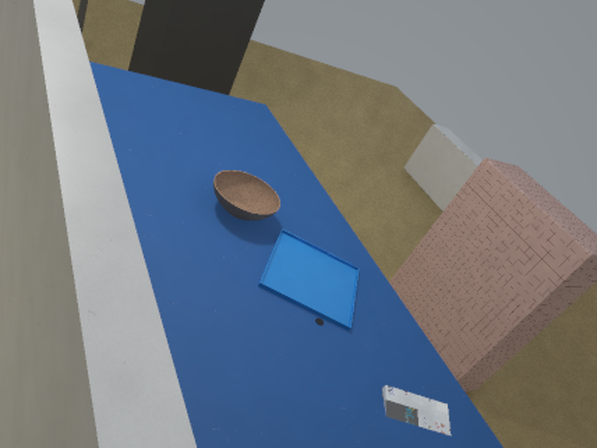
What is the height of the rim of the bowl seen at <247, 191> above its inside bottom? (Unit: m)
0.058 m
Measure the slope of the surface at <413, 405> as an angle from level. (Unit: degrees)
13°
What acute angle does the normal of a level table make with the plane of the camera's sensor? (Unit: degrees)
30°
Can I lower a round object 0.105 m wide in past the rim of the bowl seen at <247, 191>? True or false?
true
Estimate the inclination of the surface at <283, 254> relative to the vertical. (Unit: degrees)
90°
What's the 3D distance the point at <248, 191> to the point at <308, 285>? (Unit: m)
0.302 m
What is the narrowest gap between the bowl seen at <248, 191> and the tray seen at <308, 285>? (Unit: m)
0.046 m
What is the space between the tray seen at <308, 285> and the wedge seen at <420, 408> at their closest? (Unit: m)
0.139 m
